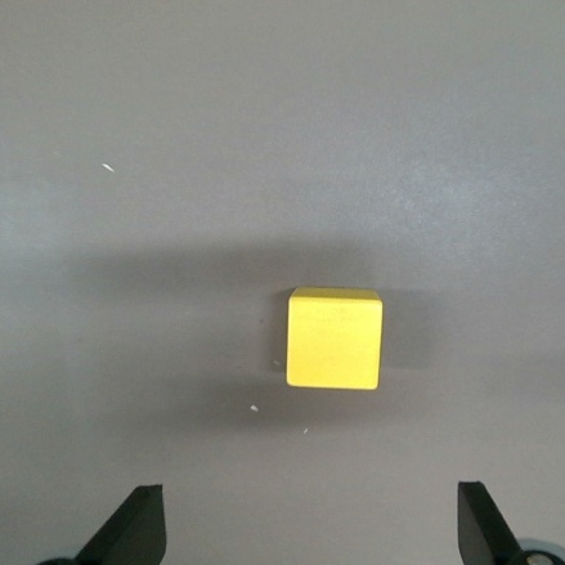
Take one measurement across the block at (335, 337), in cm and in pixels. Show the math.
Real size ≈ 4.9 cm
Edges: (289, 336), (380, 339)
Size in pixels = √((380 - 289)² + (339 - 336)²) = 91 px
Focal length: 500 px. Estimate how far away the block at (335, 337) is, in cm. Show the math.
Distance from the camera = focal length · real size / size in pixels = 500 · 4.9 / 91 = 26.9 cm
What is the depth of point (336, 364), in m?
0.268
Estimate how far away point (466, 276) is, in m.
0.309
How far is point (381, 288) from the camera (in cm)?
31.0
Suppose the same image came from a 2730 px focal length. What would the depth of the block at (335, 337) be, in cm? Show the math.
Distance from the camera = focal length · real size / size in pixels = 2730 · 4.9 / 91 = 147.0 cm
